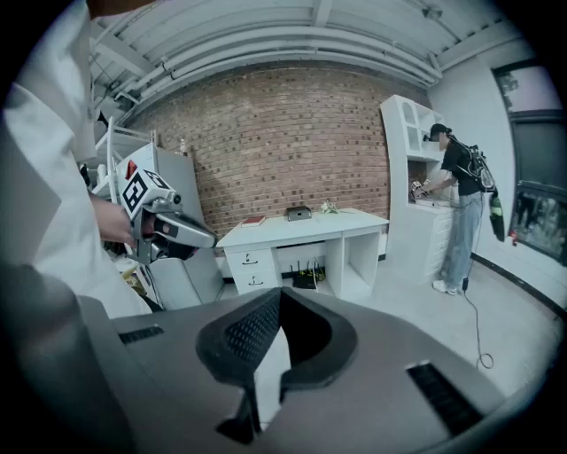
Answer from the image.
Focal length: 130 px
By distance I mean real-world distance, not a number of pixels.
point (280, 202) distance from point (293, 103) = 105.5cm
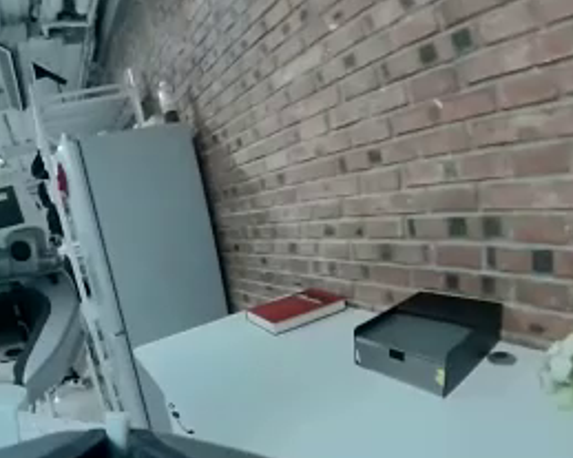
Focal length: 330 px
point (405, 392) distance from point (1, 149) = 446.2cm
